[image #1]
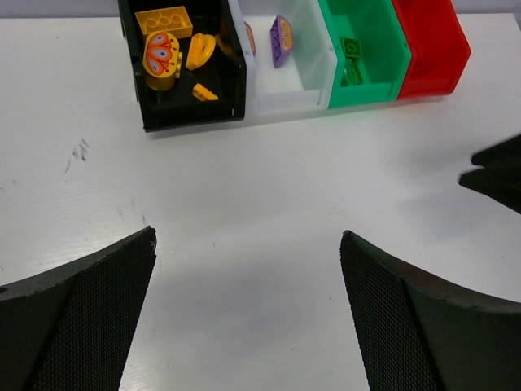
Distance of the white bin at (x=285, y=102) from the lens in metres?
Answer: about 0.406 m
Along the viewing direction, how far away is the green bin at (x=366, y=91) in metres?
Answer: about 0.445 m
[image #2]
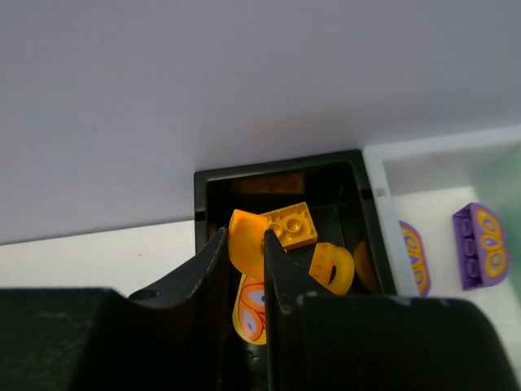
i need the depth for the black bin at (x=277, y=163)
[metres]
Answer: about 0.227 m
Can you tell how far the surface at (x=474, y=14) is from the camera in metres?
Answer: about 0.135 m
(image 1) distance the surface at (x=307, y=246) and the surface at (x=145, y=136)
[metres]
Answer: about 0.244 m
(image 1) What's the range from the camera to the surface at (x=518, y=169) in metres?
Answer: about 0.280 m
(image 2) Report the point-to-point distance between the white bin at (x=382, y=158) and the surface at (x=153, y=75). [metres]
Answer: about 0.155 m
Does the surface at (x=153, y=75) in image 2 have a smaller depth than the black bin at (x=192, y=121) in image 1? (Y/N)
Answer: Y
